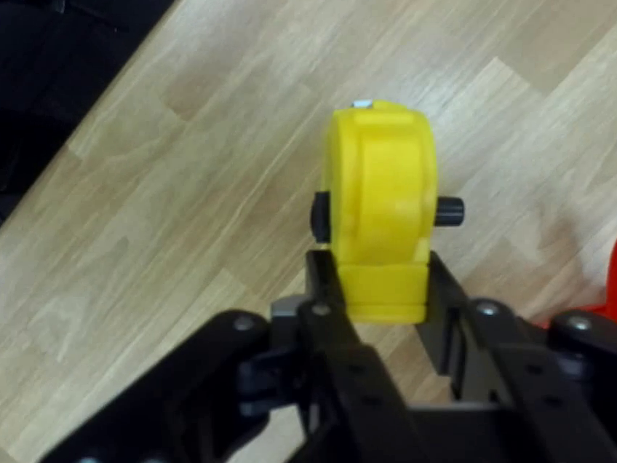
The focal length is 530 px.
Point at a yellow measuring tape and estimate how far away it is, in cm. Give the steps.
Position in the image: (384, 191)
Edges: (369, 323), (406, 109)
Span in the image = sqrt((406 - 369)^2 + (323 - 109)^2) = 217 px
Actual span ≈ 6.3 cm
Depth = focal length * actual span / span in the image = 530 * 6.3 / 217 = 15.4 cm
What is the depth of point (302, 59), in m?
0.233
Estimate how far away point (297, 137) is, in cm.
23.7
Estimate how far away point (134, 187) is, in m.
0.248
